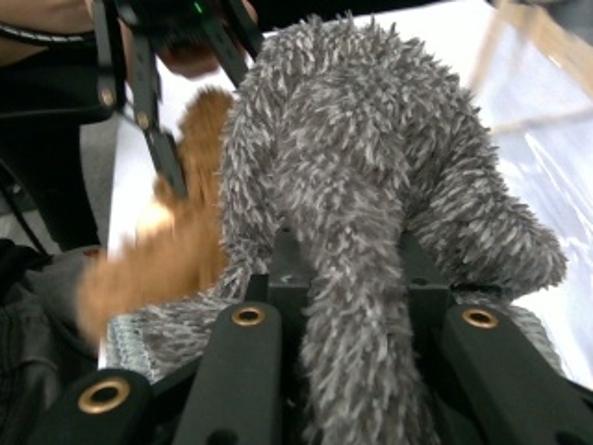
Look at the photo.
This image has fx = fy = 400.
[INFO] nearest pick (the spot at (314,54), the spot at (204,158)): The spot at (314,54).
[INFO] the spot at (321,106) camera range: 9.6 cm.
[INFO] shallower of the spot at (149,76) and the spot at (453,334): The spot at (453,334).
[INFO] the spot at (453,334) / the spot at (149,76) distance: 21.4 cm.
[INFO] the spot at (6,227) vs the spot at (334,395) nearer: The spot at (334,395).
[INFO] dist the spot at (321,106) to the spot at (204,158): 15.2 cm.
